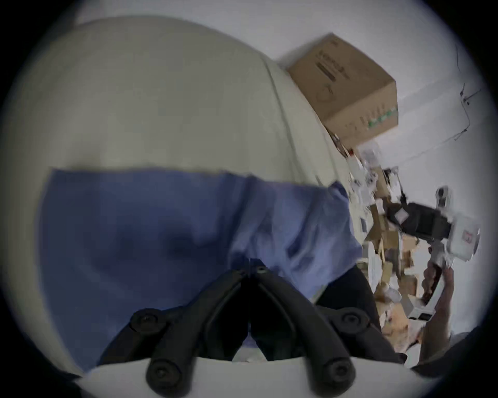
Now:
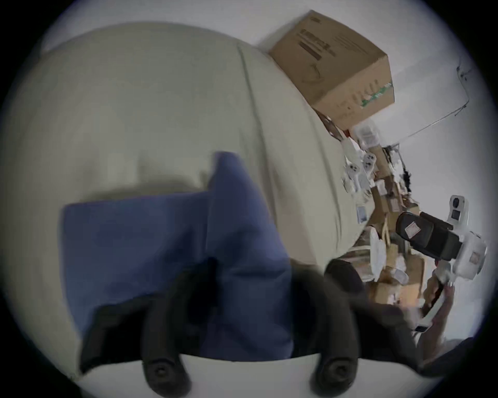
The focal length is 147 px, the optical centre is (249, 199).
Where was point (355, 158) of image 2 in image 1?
[359, 174]
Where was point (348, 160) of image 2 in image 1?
[352, 176]
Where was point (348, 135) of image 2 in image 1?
[352, 153]
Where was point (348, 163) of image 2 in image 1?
[353, 178]
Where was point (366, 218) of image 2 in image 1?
[366, 230]
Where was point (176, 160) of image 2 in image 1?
[232, 139]
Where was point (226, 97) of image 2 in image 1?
[263, 102]
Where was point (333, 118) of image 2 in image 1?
[340, 136]
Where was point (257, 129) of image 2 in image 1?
[287, 133]
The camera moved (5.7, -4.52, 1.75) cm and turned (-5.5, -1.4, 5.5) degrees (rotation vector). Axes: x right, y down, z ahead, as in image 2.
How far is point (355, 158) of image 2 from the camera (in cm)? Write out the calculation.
Match in image 1: (359, 174)
Lens distortion: too large to triangulate
Depth ~ 57.2 cm
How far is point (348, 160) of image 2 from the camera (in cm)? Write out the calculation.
Match in image 1: (352, 176)
Lens distortion: too large to triangulate
Depth ~ 58.4 cm
